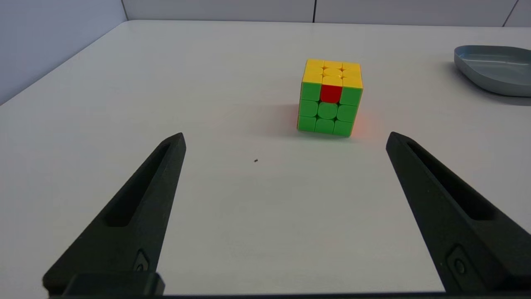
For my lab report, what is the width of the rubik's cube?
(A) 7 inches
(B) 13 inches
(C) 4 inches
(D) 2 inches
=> (D) 2 inches
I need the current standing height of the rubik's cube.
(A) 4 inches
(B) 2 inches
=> (B) 2 inches
